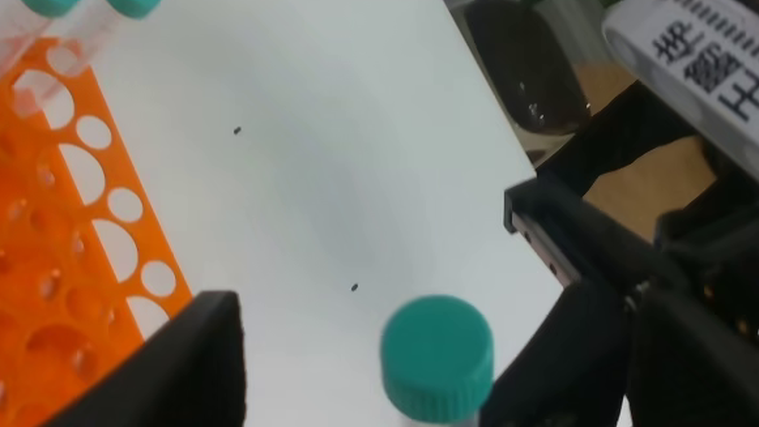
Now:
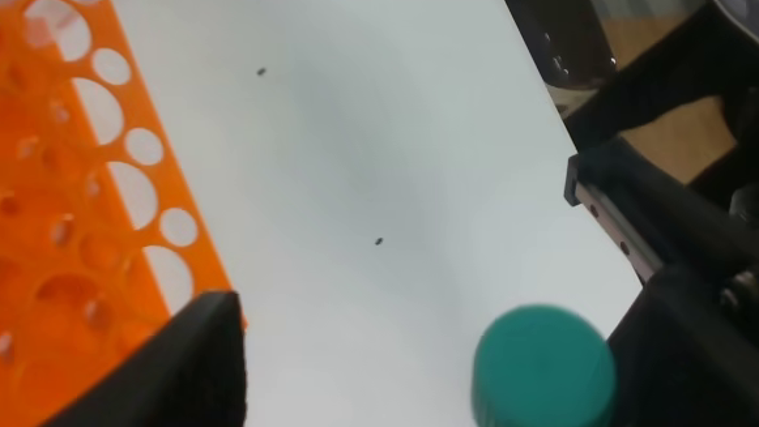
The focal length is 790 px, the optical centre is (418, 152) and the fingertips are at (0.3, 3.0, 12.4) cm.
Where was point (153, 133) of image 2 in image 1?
[133, 192]
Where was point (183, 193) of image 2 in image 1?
[162, 247]
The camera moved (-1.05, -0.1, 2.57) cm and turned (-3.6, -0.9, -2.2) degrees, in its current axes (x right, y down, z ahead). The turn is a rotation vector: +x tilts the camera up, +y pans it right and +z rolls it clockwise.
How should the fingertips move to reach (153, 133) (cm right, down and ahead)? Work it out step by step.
Same point in image 1: (133, 192)
Lens distortion: small
Without the rotation = (133, 192) rotated by (3.6, 0.9, 2.2) degrees = (147, 132)
Disparity in x = 147 − 153 = -6 px, too small to triangulate
Estimated depth ≈ 35.5 cm
Right of the camera = (x − centre x) × depth / focal length = (153 − 418) × 35.5 / 790 = -11.9 cm
Down from the camera = (y − centre y) × depth / focal length = (133 − 152) × 35.5 / 790 = -0.9 cm
From the fingertips = (right, down, depth) − fingertips = (-11.9, -0.9, 35.5) − (0.3, 3.0, 12.4) = (-12.2, -3.9, 23.1) cm
Between the fingers? no
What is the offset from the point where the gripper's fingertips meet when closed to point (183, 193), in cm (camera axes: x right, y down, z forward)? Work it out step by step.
Same point in image 1: (162, 247)
Lens distortion: small
Without the rotation = (162, 247) rotated by (3.6, 0.9, 2.2) degrees = (174, 187)
Disparity in x = 174 − 183 = -9 px, too small to triangulate
Estimated depth ≈ 35.1 cm
Right of the camera = (x − centre x) × depth / focal length = (183 − 418) × 35.1 / 790 = -10.4 cm
Down from the camera = (y − centre y) × depth / focal length = (193 − 152) × 35.1 / 790 = 1.8 cm
From the fingertips = (right, down, depth) − fingertips = (-10.4, 1.8, 35.1) − (0.3, 3.0, 12.4) = (-10.7, -1.2, 22.7) cm
Between the fingers? no
